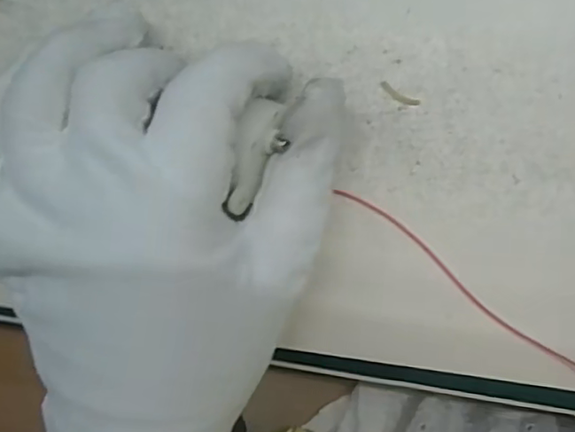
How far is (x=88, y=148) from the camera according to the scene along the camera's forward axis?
166mm

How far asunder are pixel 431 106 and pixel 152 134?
0.097 metres

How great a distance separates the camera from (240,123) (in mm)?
173

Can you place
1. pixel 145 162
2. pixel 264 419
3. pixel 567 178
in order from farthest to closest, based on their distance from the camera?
pixel 264 419 > pixel 567 178 > pixel 145 162

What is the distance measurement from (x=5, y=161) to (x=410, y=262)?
0.131 meters

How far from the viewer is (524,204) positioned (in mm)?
200

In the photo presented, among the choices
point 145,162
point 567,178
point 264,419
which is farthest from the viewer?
point 264,419

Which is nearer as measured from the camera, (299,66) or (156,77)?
(156,77)

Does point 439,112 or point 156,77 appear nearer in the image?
point 156,77

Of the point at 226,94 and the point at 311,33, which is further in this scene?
the point at 311,33

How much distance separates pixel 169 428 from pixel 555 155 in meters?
0.155

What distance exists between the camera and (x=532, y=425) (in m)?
0.304

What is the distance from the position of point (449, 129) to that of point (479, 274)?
0.052 metres

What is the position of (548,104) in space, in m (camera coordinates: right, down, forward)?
(0.092, -0.039, 0.200)

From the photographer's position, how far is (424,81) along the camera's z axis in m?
0.204

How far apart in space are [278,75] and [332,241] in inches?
2.33

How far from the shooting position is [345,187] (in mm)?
204

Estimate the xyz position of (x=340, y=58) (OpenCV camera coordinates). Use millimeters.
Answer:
(19, -56, 206)

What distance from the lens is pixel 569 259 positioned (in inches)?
7.79

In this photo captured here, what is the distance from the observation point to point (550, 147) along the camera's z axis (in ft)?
0.656

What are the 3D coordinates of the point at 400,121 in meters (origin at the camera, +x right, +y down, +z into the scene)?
(0.040, -0.033, 0.204)

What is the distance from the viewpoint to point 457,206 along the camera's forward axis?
20.1 cm

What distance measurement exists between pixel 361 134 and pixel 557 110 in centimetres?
6.9
